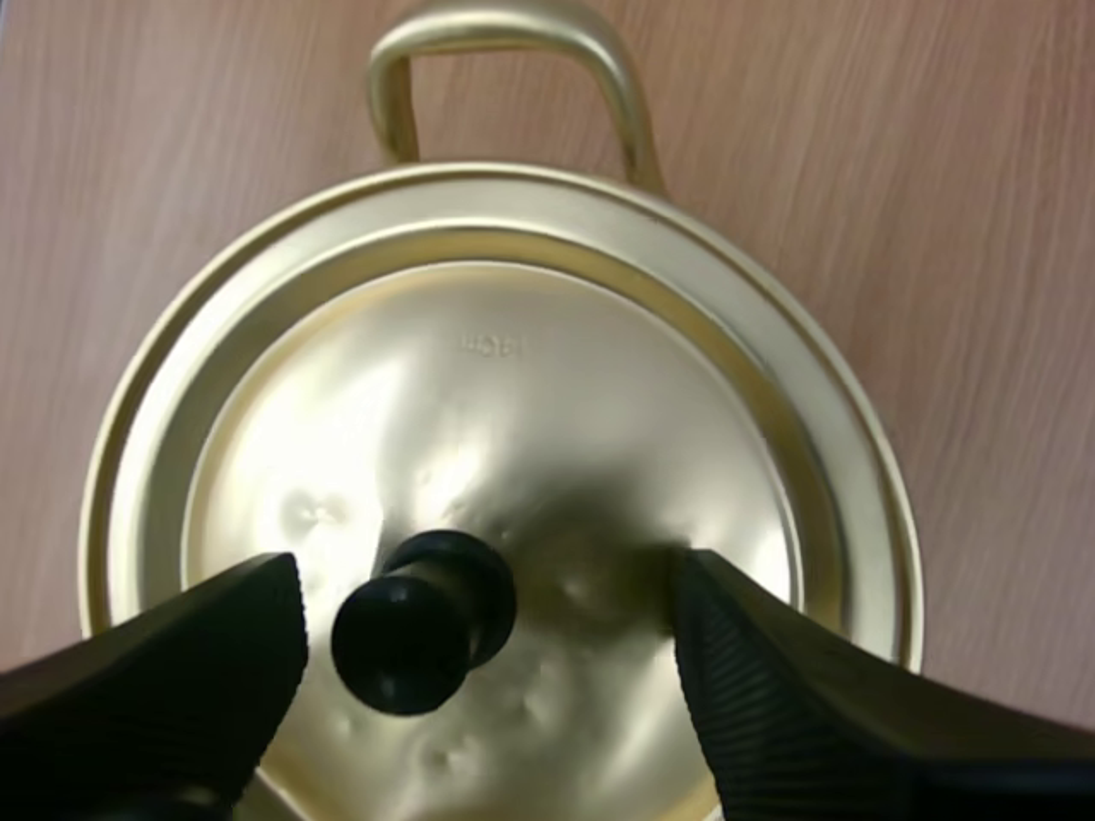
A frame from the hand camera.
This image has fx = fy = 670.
Prompt: Would you mind estimating how wide the black knob is (cm)? Return JSON.
Response: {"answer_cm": 2}

Prompt: What would a ruler say the black knob is, lengthwise (cm)? Return JSON.
Response: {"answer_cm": 3}

Prompt: which is deeper the black knob or the lid
Return JSON.
Response: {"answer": "lid"}

